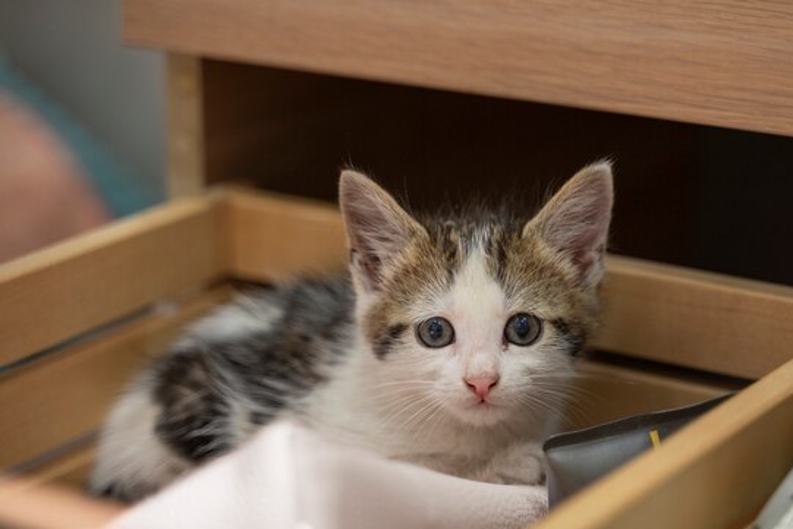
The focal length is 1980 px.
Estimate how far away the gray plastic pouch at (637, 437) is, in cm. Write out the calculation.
Edge pixels: (548, 506), (733, 393)
Real size ≈ 5.8 cm
Apparent size = √((733 - 548)² + (506 - 393)²) = 217 px
Depth = focal length × real size / apparent size = 1980 × 5.8 / 217 = 52.9 cm
